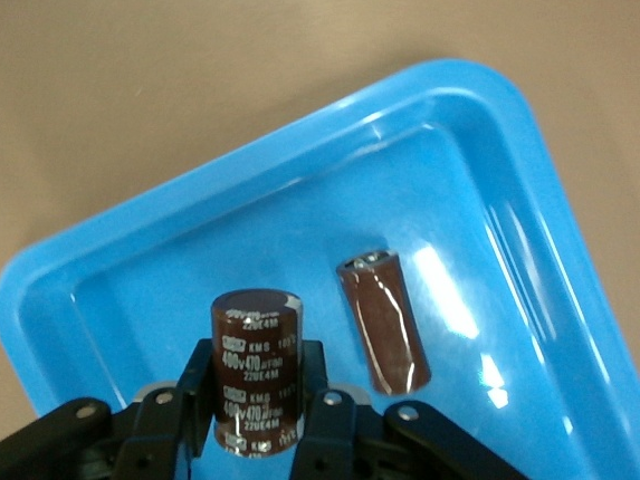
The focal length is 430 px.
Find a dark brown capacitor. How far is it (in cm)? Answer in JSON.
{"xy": [256, 323], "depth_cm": 12.7}
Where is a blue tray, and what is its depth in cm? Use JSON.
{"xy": [428, 166], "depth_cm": 20.8}
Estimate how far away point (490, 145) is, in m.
0.184
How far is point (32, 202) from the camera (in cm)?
23.4
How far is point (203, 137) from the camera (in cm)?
21.9
